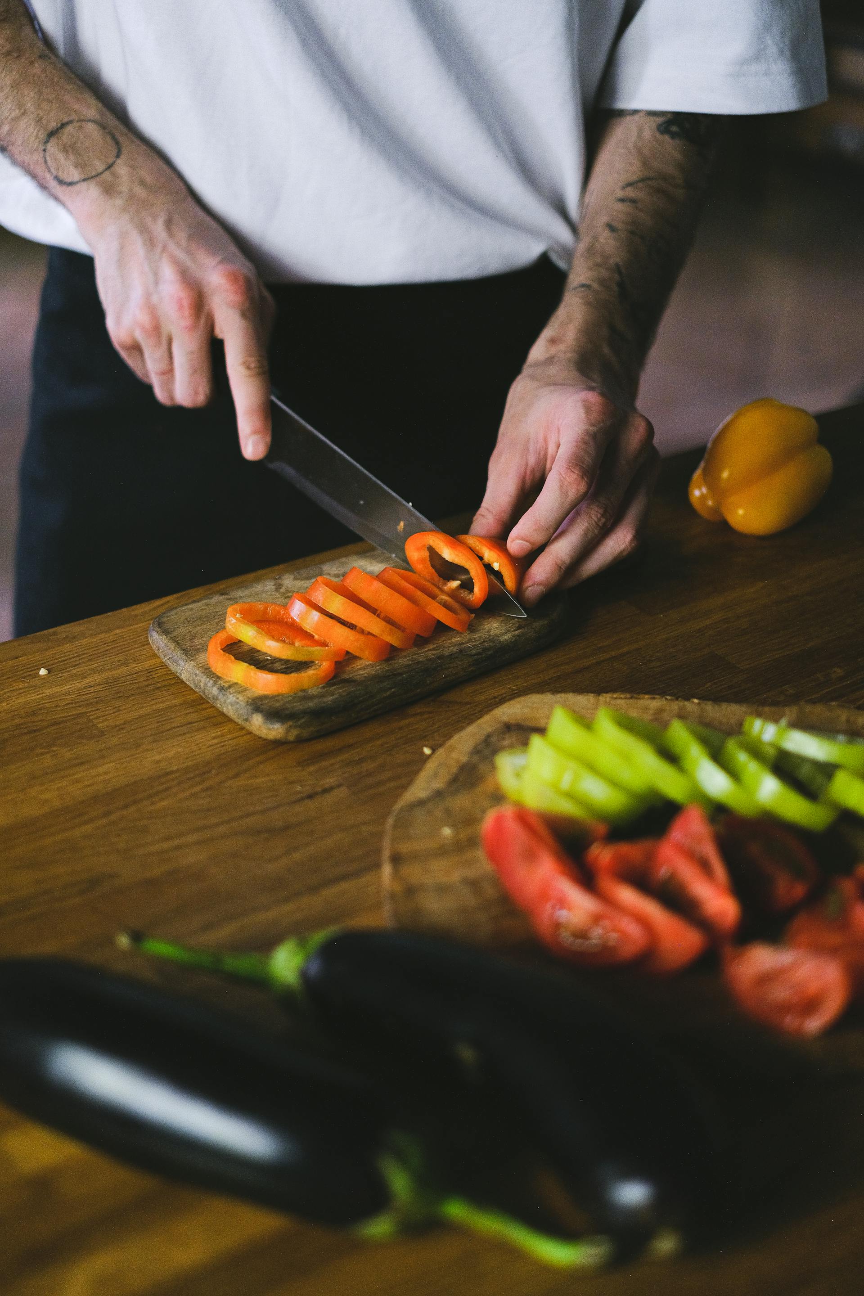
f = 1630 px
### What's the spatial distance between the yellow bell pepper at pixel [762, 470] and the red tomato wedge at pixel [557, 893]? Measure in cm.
44.1 cm

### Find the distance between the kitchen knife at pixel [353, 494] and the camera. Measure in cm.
94.9 cm

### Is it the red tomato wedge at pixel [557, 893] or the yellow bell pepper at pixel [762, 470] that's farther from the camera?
The yellow bell pepper

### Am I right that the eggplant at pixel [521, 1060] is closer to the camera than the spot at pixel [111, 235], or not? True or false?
True

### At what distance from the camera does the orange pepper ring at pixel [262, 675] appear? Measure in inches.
32.9 in

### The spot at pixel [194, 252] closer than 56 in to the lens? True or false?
True

